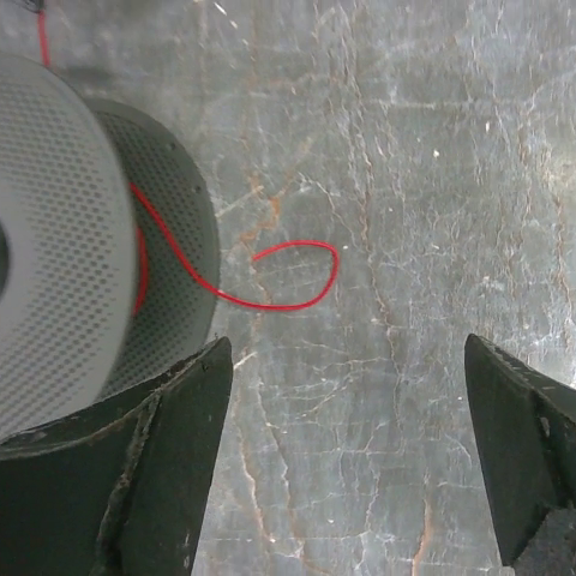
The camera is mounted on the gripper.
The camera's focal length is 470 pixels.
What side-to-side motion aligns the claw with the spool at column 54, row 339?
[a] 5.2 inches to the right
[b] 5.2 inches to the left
b
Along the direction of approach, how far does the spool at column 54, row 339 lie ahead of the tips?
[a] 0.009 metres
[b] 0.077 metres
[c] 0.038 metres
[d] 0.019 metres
c
